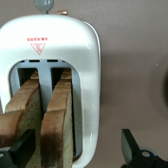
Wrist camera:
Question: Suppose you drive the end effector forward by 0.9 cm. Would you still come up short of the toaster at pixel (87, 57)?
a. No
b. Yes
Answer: b

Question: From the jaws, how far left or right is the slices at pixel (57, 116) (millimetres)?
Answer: Left by 17 mm.

